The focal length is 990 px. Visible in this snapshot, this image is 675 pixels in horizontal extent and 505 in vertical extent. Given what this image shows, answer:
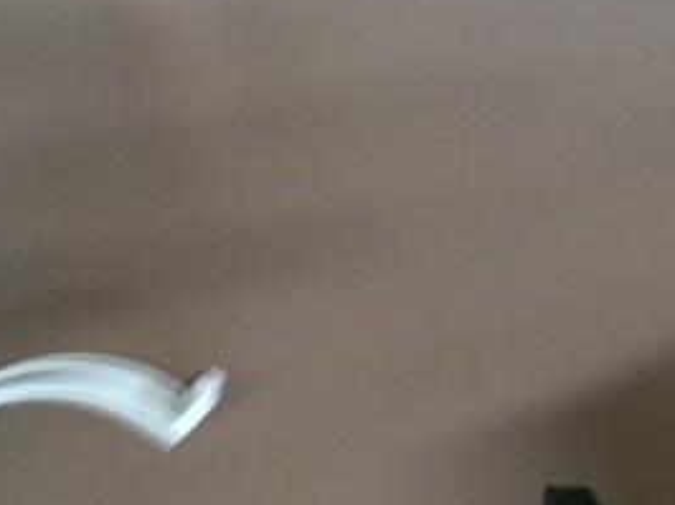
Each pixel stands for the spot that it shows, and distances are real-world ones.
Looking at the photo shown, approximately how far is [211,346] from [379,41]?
0.513 ft

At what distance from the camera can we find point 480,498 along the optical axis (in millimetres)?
484

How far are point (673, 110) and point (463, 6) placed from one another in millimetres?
104

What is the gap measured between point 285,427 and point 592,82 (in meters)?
0.209

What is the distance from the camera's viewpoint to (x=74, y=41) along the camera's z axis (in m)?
0.405

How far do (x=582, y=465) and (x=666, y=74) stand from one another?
0.188 metres

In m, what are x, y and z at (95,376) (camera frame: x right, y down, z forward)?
(-0.109, 0.055, 0.448)

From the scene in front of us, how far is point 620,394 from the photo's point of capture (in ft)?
1.540

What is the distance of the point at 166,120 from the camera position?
0.418m

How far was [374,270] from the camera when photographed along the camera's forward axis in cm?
44.4

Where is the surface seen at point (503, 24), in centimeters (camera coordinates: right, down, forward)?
(7.0, -9.7, 41.1)

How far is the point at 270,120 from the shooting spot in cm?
42.0

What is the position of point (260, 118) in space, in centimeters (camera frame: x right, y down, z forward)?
(-3.3, -5.8, 41.9)

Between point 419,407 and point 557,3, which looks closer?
point 557,3

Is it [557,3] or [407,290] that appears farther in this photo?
[407,290]

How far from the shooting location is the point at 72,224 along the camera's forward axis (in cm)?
43.1

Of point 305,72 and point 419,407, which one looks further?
point 419,407

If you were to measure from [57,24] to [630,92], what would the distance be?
0.247 metres

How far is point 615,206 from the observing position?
17.31 inches

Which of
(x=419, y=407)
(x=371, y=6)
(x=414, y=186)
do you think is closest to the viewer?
(x=371, y=6)

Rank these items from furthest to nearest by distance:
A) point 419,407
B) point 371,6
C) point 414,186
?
point 419,407, point 414,186, point 371,6

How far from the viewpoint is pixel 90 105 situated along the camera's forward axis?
414mm

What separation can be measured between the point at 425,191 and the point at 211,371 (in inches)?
5.00
